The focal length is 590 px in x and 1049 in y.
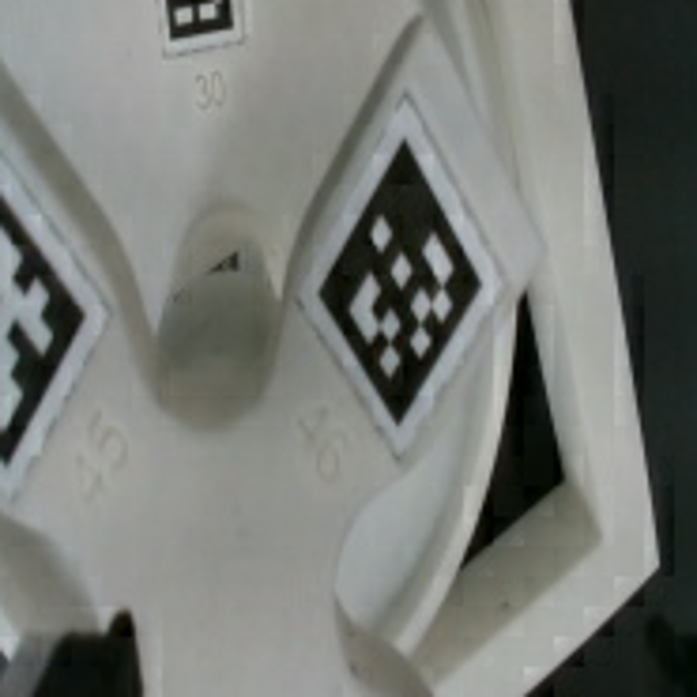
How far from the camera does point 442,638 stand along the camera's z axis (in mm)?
234

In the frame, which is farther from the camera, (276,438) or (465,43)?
(465,43)

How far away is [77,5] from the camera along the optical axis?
18.5 centimetres

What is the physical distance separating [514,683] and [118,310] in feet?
0.601

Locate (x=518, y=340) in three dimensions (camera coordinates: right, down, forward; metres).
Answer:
(0.067, -0.002, 0.234)

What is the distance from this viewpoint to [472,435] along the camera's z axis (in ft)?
0.746

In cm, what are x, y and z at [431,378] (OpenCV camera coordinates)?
(1.4, 0.3, 10.1)

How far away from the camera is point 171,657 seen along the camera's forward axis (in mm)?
104

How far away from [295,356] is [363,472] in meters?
0.017

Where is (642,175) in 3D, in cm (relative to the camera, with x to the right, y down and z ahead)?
(11.3, -3.8, 23.1)

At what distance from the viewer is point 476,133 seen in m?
0.094

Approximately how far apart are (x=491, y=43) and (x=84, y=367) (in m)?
0.148

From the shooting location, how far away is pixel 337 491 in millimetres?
102

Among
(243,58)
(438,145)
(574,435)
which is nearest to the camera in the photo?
(438,145)

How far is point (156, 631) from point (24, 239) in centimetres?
4.2

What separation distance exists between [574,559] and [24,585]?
0.655 feet

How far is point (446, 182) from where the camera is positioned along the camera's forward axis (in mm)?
95

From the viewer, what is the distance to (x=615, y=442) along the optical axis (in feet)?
0.712

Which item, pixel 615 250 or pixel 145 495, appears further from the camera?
pixel 615 250

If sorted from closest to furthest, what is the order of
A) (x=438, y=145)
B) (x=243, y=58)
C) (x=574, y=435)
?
1. (x=438, y=145)
2. (x=243, y=58)
3. (x=574, y=435)

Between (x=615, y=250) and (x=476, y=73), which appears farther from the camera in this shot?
(x=615, y=250)

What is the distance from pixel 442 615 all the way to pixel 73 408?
0.578ft

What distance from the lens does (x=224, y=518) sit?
100mm
